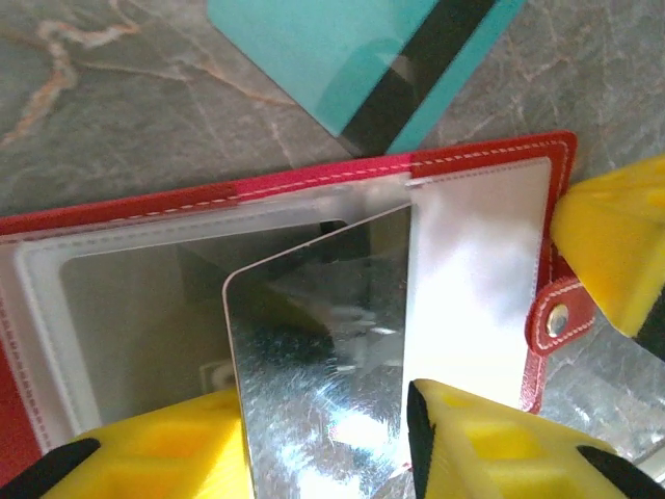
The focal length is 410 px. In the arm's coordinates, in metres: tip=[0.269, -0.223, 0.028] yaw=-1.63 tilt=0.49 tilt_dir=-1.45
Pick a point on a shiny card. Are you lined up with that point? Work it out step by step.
Shiny card: at (322, 385)
Where the gripper would land: (332, 401)
Offset right in the picture ≈ -0.005 m
Offset up in the picture ≈ 0.009 m
Picture right, in the arm's axes = (cos(yaw), sin(yaw)) = (cos(-1.63), sin(-1.63)) = (-0.059, -0.998)
Picture up, in the arm's axes = (-sin(yaw), cos(yaw)) = (0.998, -0.059)
Move = offset right * picture right + offset up * picture up = -0.005 * (-0.059, -0.998) + 0.009 * (0.998, -0.059) = (0.009, 0.004) m
New position = tip + move = (0.269, -0.223) + (0.009, 0.004) = (0.278, -0.219) m
Length of the move = sqrt(0.009^2 + 0.004^2) = 0.010 m
Lined up (within 0.02 m)? 0.010 < 0.02, so yes
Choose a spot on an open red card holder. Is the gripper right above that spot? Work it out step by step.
Open red card holder: at (156, 203)
Where the gripper would land: (332, 401)
Offset right in the picture ≈ -0.030 m
Offset up in the picture ≈ 0.046 m
Picture right, in the arm's axes = (cos(yaw), sin(yaw)) = (cos(-1.63), sin(-1.63)) = (-0.059, -0.998)
Picture up, in the arm's axes = (-sin(yaw), cos(yaw)) = (0.998, -0.059)
Move = offset right * picture right + offset up * picture up = -0.030 * (-0.059, -0.998) + 0.046 * (0.998, -0.059) = (0.048, 0.027) m
New position = tip + move = (0.269, -0.223) + (0.048, 0.027) = (0.317, -0.196) m
Length of the move = sqrt(0.048^2 + 0.027^2) = 0.055 m
Lined up (within 0.02 m)? 0.055 >= 0.02, so no
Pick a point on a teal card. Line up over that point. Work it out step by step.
Teal card: at (312, 52)
Where the gripper would land: (332, 401)
Offset right in the picture ≈ 0.004 m
Offset up in the picture ≈ 0.073 m
Picture right, in the arm's axes = (cos(yaw), sin(yaw)) = (cos(-1.63), sin(-1.63)) = (-0.059, -0.998)
Picture up, in the arm's axes = (-sin(yaw), cos(yaw)) = (0.998, -0.059)
Move = offset right * picture right + offset up * picture up = 0.004 * (-0.059, -0.998) + 0.073 * (0.998, -0.059) = (0.073, -0.008) m
New position = tip + move = (0.269, -0.223) + (0.073, -0.008) = (0.342, -0.231) m
Length of the move = sqrt(0.073^2 + (-0.008)^2) = 0.073 m
Lined up before the move (within 0.02 m)? 0.073 >= 0.02, so no
